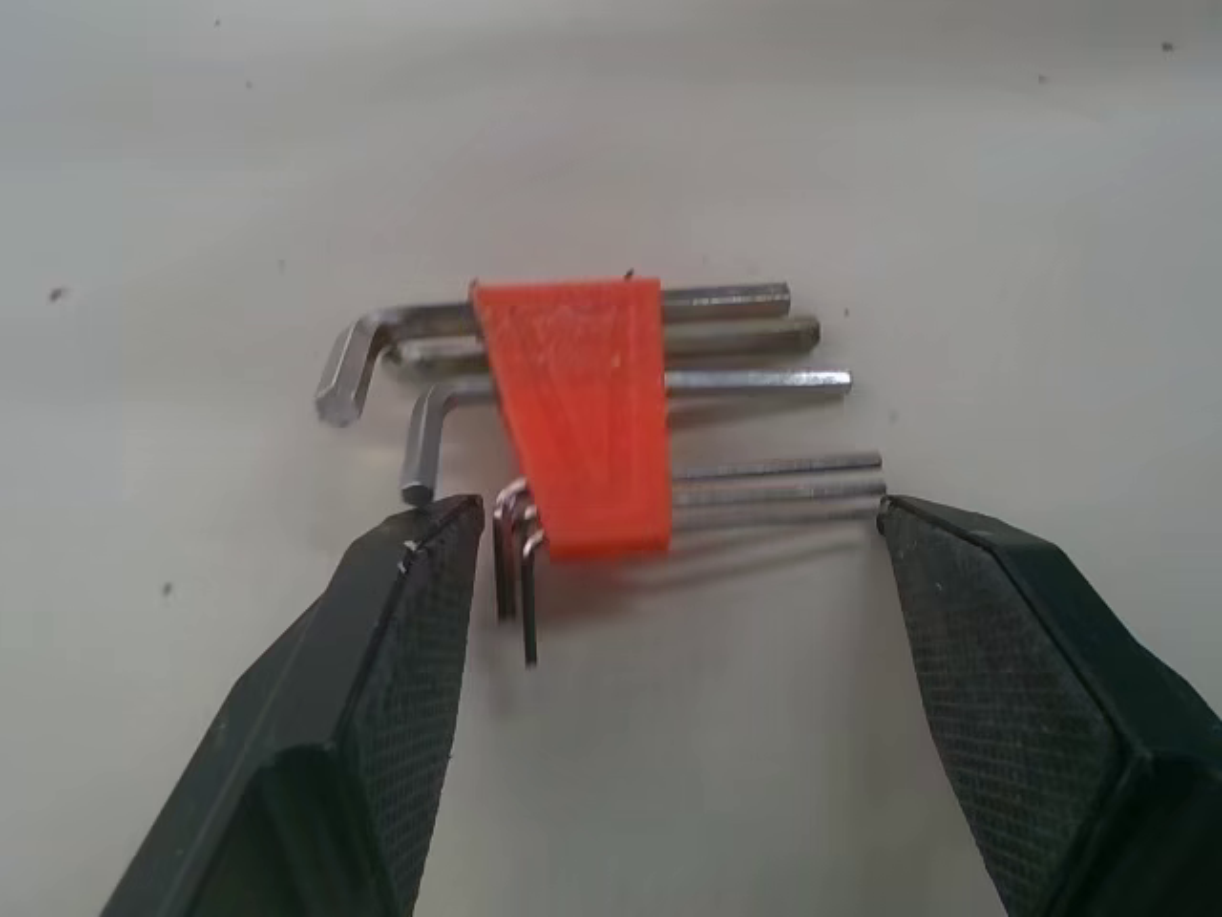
Which way must the orange block at x=575, y=348 move to reach the hex key holder at x=340, y=392, left or right?
left

With an aperture of 4.2 cm, is the gripper too narrow for the orange block at x=575, y=348? (Y/N)
N

